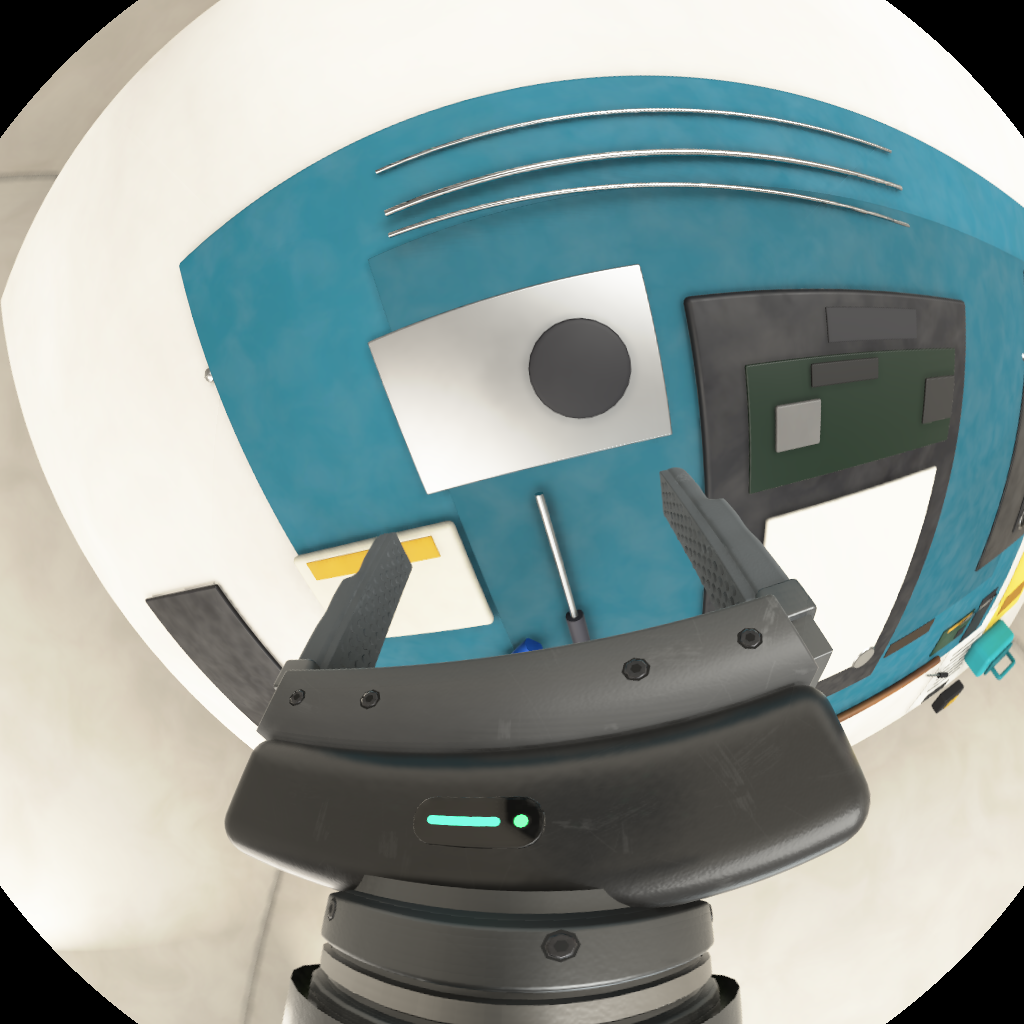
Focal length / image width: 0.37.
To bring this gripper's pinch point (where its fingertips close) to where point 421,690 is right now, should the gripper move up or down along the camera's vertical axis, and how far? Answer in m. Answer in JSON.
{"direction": "down", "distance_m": 0.029}

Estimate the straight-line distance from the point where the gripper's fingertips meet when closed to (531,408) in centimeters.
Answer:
13.6

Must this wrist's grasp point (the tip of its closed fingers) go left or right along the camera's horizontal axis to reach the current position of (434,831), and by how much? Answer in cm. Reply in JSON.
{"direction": "left", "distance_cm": 1.7}

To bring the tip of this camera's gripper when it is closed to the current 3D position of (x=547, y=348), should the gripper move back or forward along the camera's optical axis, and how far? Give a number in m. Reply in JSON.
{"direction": "forward", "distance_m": 0.084}

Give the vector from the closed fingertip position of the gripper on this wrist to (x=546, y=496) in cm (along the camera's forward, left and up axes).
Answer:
(14.7, -2.1, 1.7)

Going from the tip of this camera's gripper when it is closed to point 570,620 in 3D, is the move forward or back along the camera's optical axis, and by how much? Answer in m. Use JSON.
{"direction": "forward", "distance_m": 0.196}

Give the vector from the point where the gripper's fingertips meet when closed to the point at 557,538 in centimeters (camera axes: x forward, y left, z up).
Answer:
(16.6, -3.2, -1.8)

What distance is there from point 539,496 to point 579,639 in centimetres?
16.0

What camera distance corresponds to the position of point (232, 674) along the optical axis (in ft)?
1.62

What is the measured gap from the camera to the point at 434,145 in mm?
173

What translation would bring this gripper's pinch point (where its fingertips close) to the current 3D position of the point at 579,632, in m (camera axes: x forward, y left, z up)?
(0.200, -0.059, -0.112)

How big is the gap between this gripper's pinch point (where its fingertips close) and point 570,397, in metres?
0.14

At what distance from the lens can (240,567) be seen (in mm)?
378

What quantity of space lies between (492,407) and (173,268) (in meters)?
0.36

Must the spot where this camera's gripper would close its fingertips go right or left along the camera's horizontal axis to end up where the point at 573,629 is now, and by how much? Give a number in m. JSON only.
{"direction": "right", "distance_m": 0.053}

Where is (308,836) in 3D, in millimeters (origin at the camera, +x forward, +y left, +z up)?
(39, 33, -52)

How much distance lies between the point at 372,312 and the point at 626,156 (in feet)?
0.69

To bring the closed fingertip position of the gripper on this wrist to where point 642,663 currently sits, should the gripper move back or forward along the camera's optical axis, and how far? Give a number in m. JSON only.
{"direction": "back", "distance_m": 0.097}

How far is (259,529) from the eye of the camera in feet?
1.14

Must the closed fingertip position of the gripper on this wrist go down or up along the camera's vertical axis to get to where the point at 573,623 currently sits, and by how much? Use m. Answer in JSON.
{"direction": "down", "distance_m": 0.101}
